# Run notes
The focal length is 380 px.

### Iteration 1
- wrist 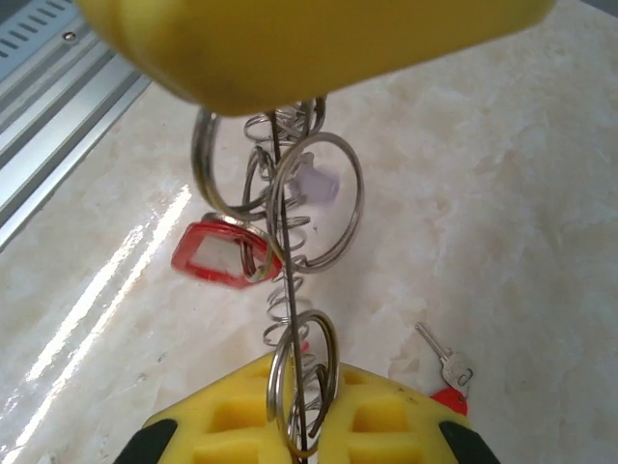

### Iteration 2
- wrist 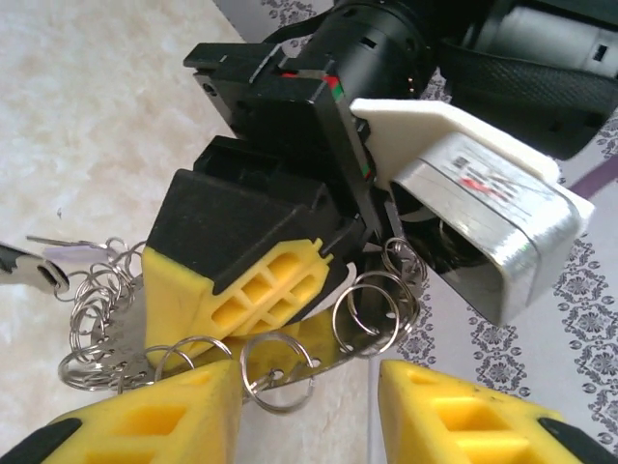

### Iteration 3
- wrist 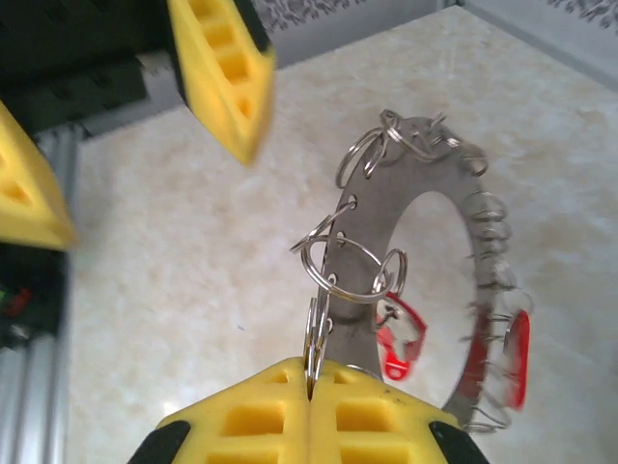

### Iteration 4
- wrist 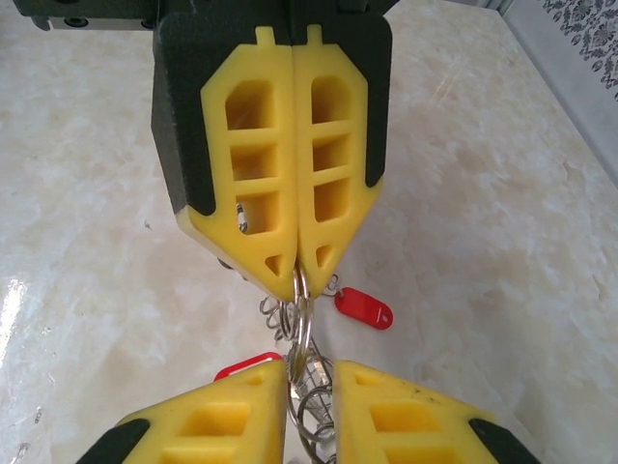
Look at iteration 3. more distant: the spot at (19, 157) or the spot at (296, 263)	spot at (296, 263)
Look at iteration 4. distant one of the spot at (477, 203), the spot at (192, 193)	spot at (477, 203)
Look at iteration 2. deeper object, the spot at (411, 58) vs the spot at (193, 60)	spot at (411, 58)
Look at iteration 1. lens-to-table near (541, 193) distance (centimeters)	34
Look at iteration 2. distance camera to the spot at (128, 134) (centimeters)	38
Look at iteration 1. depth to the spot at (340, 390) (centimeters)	7
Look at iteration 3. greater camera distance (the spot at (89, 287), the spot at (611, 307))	spot at (89, 287)
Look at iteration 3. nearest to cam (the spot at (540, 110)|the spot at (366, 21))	spot at (540, 110)
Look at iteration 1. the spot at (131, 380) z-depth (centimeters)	23
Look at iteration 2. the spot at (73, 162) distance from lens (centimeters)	33
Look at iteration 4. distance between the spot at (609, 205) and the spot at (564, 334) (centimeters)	21
